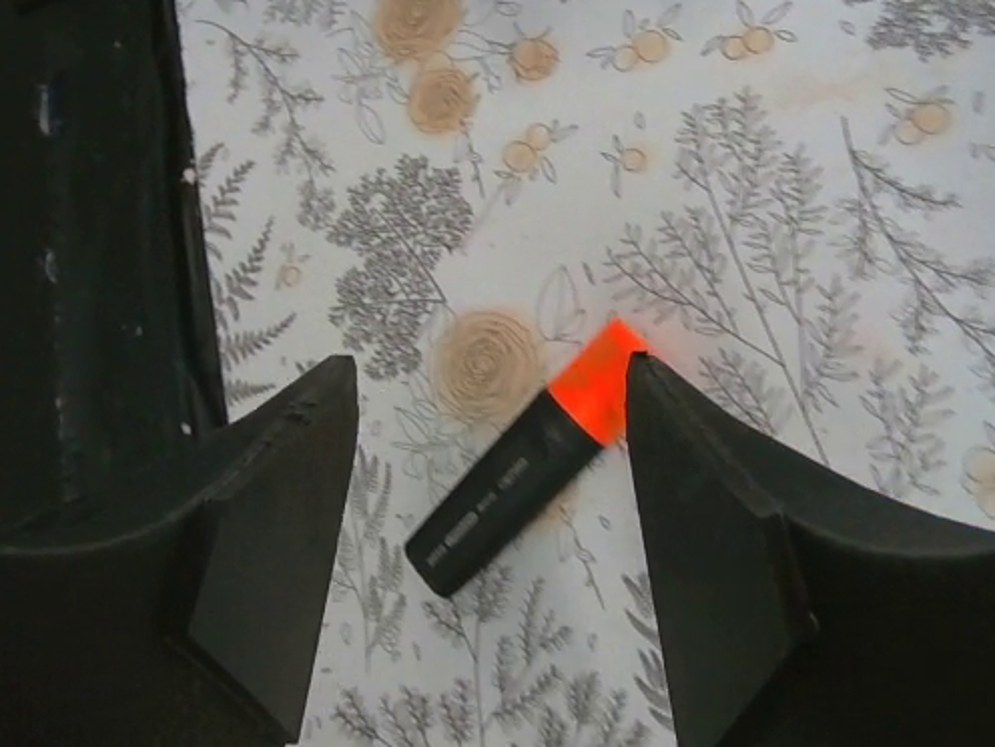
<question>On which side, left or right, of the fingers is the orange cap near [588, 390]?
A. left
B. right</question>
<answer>B. right</answer>
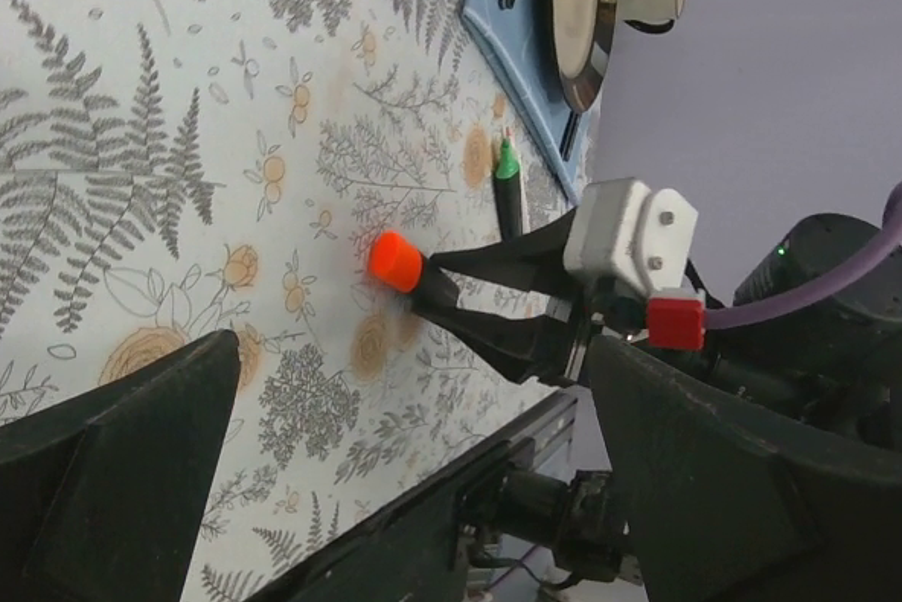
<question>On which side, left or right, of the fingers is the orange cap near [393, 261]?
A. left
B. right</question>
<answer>A. left</answer>
